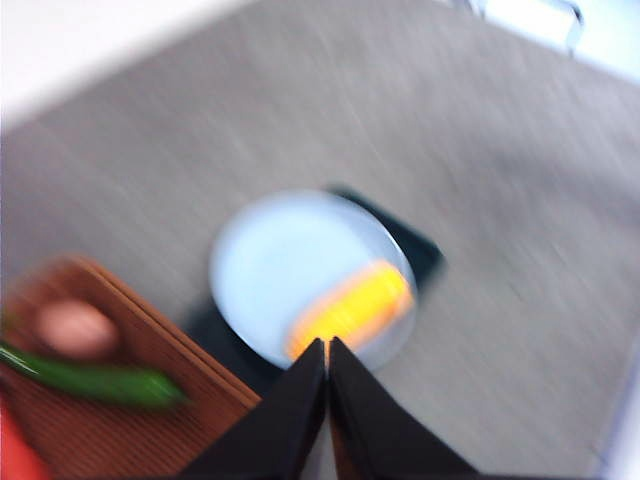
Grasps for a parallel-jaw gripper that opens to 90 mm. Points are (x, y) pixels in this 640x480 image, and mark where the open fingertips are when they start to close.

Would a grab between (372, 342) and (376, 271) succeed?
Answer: No

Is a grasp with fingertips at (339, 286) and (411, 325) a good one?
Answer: Yes

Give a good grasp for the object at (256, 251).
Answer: [[323, 297], [328, 353]]

